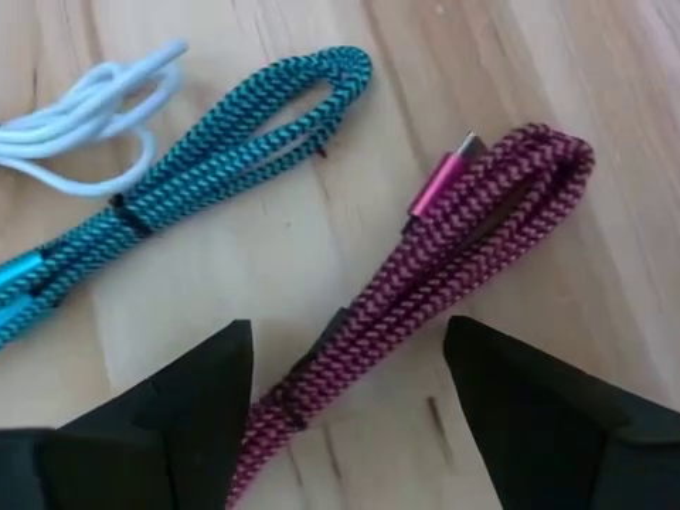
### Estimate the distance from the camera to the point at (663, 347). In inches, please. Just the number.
4.2

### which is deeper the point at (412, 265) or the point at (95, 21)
point at (95, 21)

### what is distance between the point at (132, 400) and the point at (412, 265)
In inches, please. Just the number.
2.6

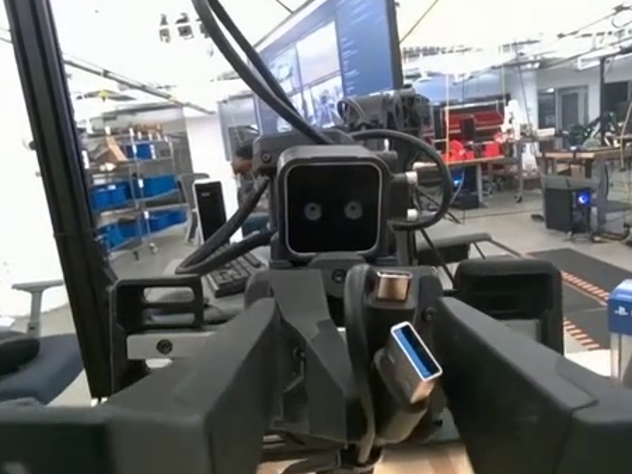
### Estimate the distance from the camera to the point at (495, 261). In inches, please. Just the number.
7.9

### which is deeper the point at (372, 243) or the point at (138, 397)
point at (372, 243)

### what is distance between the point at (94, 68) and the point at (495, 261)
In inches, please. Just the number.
215.4

